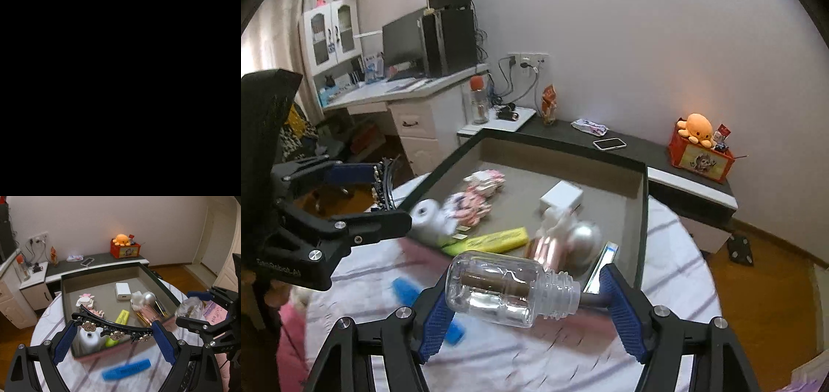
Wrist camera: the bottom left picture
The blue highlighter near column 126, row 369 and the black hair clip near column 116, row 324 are 13.4 centimetres apart.
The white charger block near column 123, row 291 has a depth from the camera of 29.8 centimetres.
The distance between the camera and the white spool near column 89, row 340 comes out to 16.1 centimetres.
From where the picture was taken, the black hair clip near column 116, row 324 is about 10.5 centimetres away.
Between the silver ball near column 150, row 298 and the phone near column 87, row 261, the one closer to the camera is the silver ball.
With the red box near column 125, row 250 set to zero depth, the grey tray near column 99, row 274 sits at -78.7 centimetres.
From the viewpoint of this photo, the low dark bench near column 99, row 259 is 109.2 centimetres away.
